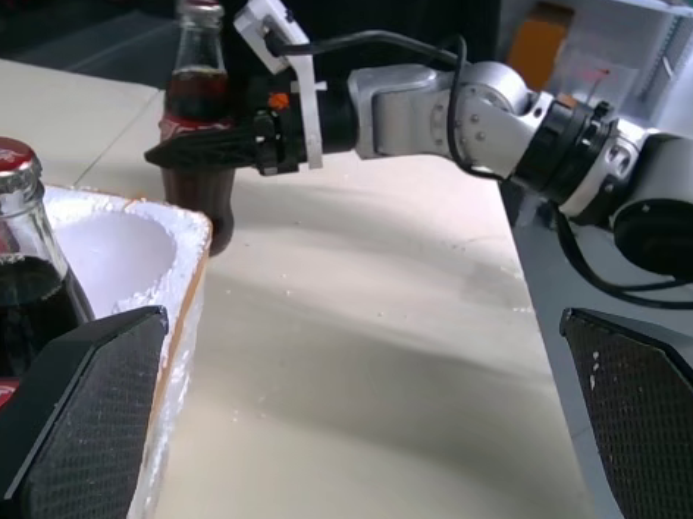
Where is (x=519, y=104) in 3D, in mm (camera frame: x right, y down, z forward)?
(109, -98, 377)

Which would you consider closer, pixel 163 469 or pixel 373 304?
pixel 163 469

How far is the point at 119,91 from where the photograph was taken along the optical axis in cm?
66.5

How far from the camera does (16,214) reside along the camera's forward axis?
0.17 meters

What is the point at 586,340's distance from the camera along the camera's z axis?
0.10 meters

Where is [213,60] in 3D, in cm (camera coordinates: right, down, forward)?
(-8.5, -12.7, 36.9)

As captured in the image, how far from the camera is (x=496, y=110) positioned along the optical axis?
0.37m

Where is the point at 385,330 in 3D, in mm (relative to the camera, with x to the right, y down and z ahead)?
(27, 50, 404)

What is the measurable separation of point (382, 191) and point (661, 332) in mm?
502

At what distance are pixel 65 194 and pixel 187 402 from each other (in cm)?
13.1

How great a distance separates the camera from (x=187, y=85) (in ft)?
1.21

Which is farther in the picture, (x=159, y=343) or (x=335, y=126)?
(x=335, y=126)

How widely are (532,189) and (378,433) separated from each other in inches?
7.57

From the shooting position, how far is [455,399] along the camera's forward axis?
0.36 meters

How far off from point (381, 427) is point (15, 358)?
20.9 cm

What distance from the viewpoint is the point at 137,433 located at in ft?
0.28

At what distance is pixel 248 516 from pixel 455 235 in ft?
1.11

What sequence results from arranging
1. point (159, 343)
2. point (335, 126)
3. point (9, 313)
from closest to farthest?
point (159, 343) → point (9, 313) → point (335, 126)

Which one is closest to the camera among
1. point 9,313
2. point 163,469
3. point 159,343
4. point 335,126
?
point 159,343

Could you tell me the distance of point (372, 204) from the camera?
21.76 inches

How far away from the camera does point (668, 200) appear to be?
0.34 metres

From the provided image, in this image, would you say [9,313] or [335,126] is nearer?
[9,313]

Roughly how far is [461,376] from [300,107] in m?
0.20
